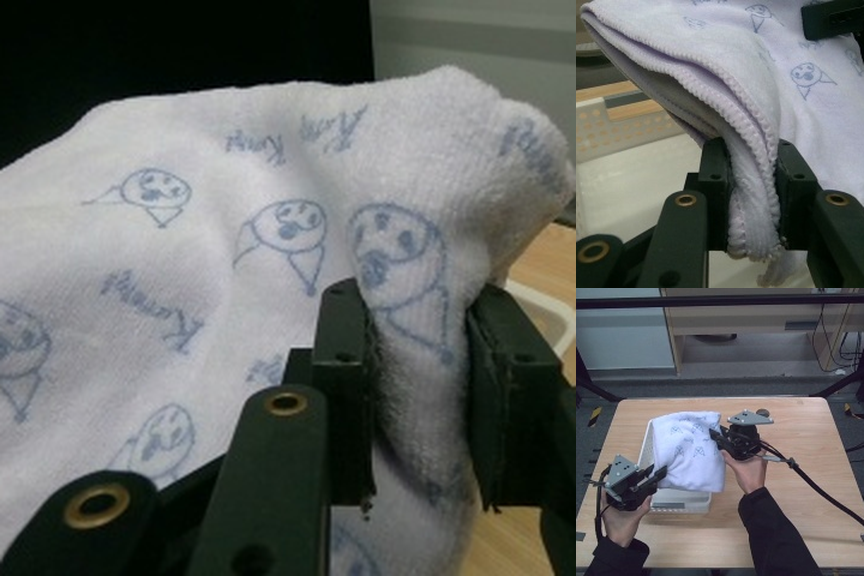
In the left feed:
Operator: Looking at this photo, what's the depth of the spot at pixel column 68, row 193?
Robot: approx. 153 mm
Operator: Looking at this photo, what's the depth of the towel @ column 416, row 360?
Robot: approx. 85 mm
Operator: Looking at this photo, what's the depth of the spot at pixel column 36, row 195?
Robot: approx. 156 mm
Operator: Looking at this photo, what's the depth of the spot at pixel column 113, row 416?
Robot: approx. 106 mm
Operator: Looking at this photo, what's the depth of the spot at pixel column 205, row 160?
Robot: approx. 156 mm
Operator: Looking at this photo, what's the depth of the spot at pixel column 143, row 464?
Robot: approx. 96 mm
